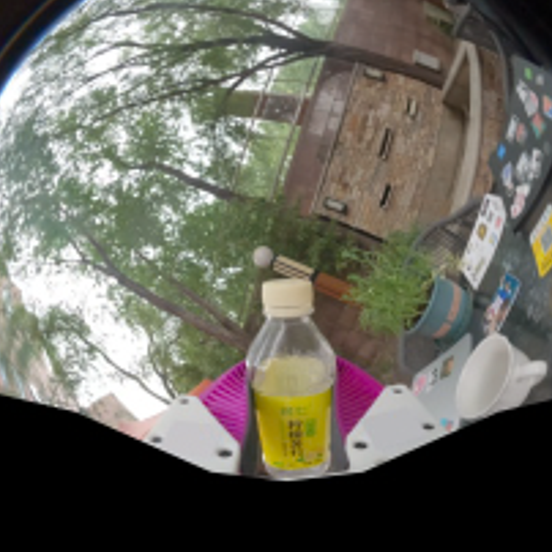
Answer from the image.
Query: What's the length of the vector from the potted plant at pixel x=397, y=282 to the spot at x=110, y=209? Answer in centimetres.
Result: 384.0 centimetres
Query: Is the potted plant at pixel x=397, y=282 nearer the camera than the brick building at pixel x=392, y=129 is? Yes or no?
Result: yes
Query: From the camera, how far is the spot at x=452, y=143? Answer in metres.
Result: 2.222 metres
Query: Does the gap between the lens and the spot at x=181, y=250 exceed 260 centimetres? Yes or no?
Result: yes
